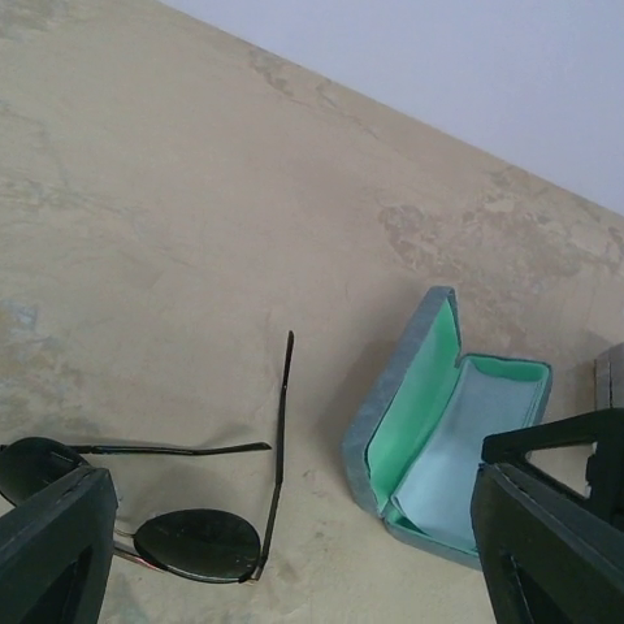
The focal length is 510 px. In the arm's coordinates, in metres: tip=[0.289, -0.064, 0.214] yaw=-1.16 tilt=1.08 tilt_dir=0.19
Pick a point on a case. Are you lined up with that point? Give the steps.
Case: at (411, 447)
Spot straight below the gripper: (142, 589)
Gap right in the image ≈ 0.156 m
Gap up in the image ≈ 0.085 m
Image right, in the arm's axes = (cos(yaw), sin(yaw)) = (cos(-1.16), sin(-1.16)) = (0.399, -0.917)
Image up, in the arm's axes = (-sin(yaw), cos(yaw)) = (0.917, 0.399)
Move = gap right · image right + gap up · image up = 0.156 · (0.399, -0.917) + 0.085 · (0.917, 0.399) = (0.140, -0.109) m
Target = tip + move = (0.289, -0.064) + (0.140, -0.109) = (0.429, -0.173) m
Distance to move = √(0.140² + (-0.109)²) = 0.177 m
Lined up (within 0.02 m)? 0.177 ≥ 0.02, so no
